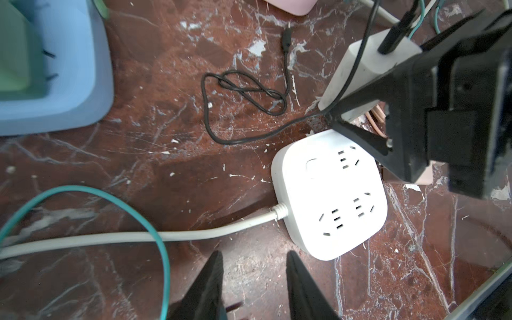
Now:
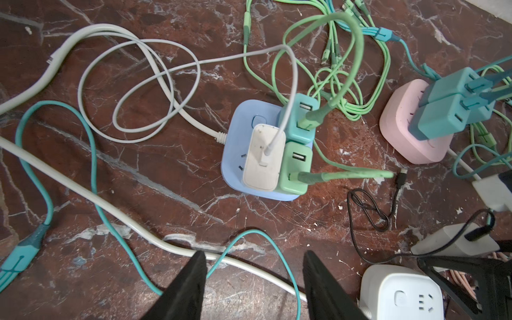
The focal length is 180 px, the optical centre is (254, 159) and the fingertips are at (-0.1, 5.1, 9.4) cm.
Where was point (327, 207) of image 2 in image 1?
[186, 111]
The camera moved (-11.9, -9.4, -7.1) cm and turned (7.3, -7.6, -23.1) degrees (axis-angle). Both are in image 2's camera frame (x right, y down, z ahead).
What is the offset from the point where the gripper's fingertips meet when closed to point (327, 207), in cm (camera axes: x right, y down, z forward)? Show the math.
In image 1: (186, 111)
Lens distortion: small
Corrected for the turn = (186, 111) rotated by (-7.3, 7.6, 23.1) degrees = (231, 119)
Shift in x = 231 - 327 = -96 px
Pixels from centre = 231 - 254 = -23 px
Depth = (focal length * move right - pixels from centre * move ahead) / shift = (180 * (-11.9) - (-23) * (-7.1)) / (-96) = (-2142 - 163.3) / (-96) = -2305.3 / (-96) = 24.0 cm
Right of the camera ~ 9.6 cm
Down from the camera ~ 6.0 cm
From the fingertips = (right, down, depth) - fingertips = (9.6, 6.0, 24.0) - (-0.1, 5.1, 9.4) = (9.7, 0.9, 14.6) cm
Is that point where the fingertips would close? no
